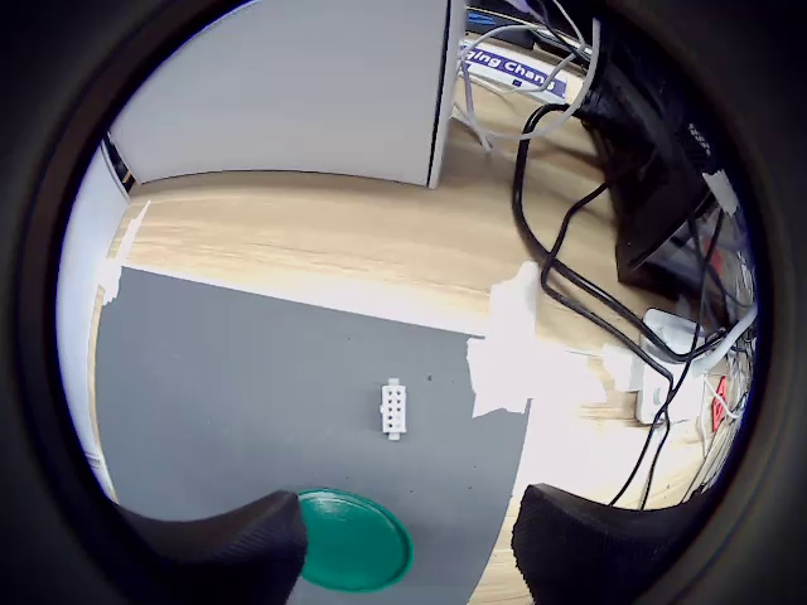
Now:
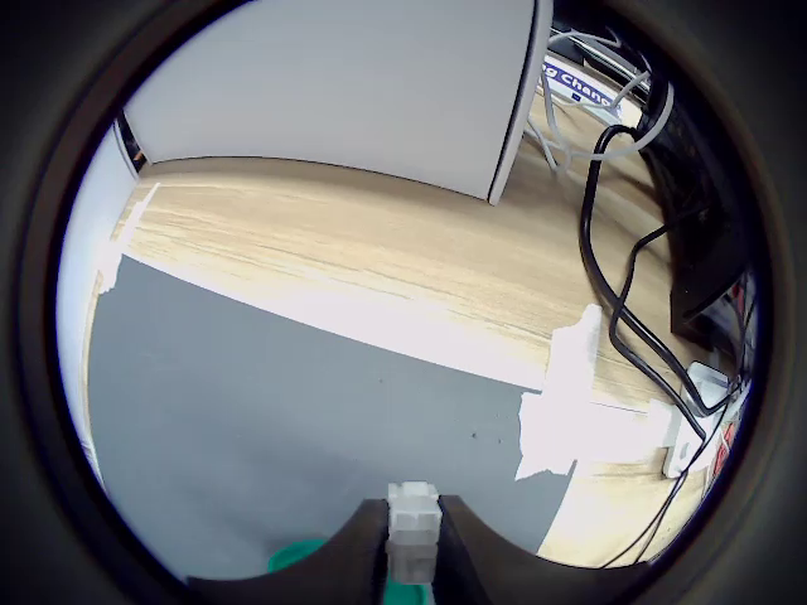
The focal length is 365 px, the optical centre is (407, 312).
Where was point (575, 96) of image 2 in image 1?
[516, 82]
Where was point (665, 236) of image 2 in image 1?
[605, 196]
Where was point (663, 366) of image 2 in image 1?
[612, 313]
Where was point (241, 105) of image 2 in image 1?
[220, 128]
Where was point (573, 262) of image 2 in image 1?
[507, 228]
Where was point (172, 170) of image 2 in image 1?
[160, 189]
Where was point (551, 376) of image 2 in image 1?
[493, 323]
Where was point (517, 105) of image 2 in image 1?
[441, 105]
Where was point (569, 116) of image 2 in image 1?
[509, 102]
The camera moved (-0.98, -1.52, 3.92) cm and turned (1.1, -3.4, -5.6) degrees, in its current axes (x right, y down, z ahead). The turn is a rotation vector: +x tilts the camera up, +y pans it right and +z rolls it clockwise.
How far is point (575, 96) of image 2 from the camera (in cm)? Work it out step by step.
In image 1: (516, 82)
Lens distortion: too large to triangulate
Depth by eye ~ 23.1 cm
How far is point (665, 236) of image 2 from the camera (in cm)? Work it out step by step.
In image 1: (605, 196)
Lens distortion: too large to triangulate
Depth by eye ~ 18.7 cm
